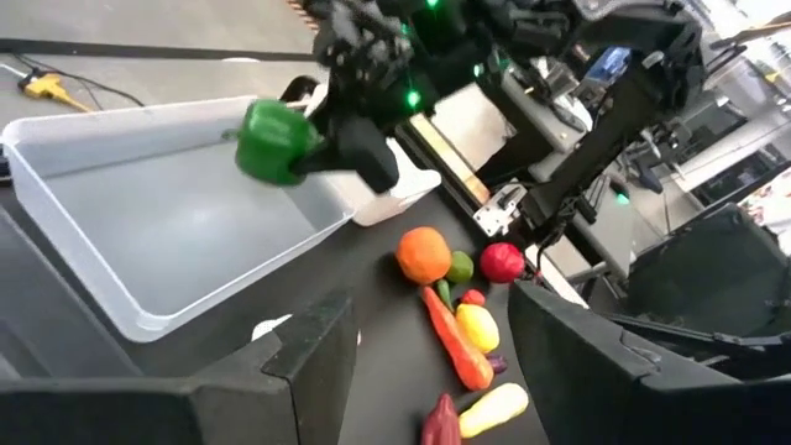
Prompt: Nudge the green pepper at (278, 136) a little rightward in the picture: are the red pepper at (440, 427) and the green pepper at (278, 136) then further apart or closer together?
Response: closer together

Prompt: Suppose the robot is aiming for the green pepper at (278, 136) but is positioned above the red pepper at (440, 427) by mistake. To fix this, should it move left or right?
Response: left

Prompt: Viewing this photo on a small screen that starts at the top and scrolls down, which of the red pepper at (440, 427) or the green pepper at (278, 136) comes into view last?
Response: the red pepper

